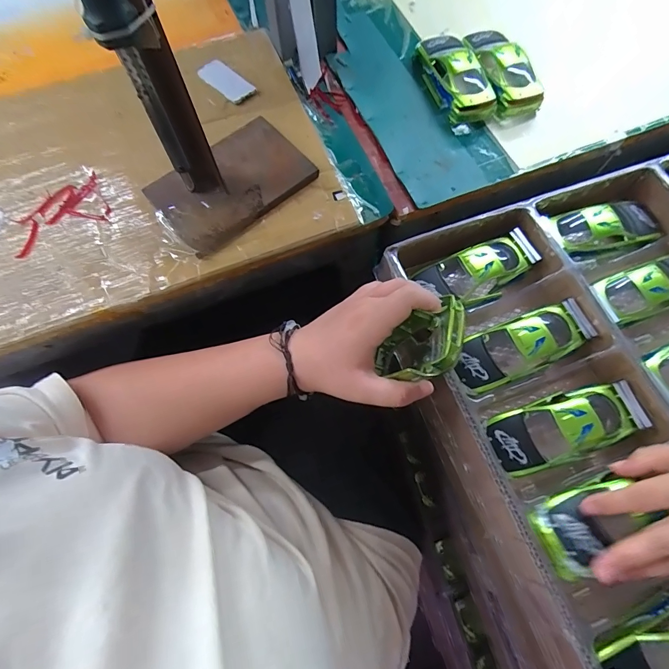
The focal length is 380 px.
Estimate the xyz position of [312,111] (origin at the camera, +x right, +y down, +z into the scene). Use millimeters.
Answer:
(-26, -263, 445)

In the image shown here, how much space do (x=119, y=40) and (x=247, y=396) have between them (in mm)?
259

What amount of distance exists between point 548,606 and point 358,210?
36.3 centimetres

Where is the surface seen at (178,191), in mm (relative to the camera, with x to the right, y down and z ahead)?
(-160, -147, 387)

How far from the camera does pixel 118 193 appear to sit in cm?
39.4

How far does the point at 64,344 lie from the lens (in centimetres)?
38.6

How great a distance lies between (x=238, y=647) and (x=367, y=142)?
0.45m

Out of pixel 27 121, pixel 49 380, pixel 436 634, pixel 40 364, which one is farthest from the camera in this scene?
pixel 436 634

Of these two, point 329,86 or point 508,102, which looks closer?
point 508,102

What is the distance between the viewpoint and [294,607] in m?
0.24

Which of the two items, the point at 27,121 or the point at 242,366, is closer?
the point at 242,366

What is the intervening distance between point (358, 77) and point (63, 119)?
1.164 feet

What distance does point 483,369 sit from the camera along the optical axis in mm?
338

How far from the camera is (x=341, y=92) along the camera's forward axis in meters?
0.44

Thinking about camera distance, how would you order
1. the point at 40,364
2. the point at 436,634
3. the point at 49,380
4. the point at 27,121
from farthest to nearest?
the point at 436,634, the point at 27,121, the point at 40,364, the point at 49,380

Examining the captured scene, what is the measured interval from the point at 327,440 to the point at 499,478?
23.4cm

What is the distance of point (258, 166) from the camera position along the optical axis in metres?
0.39

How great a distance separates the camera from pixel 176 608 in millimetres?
202

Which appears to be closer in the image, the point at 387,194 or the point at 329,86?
the point at 387,194

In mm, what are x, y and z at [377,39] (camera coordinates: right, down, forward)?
(54, -370, 473)

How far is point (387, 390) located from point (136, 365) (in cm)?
24.8

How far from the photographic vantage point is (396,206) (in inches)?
15.09

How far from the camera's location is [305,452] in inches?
18.65
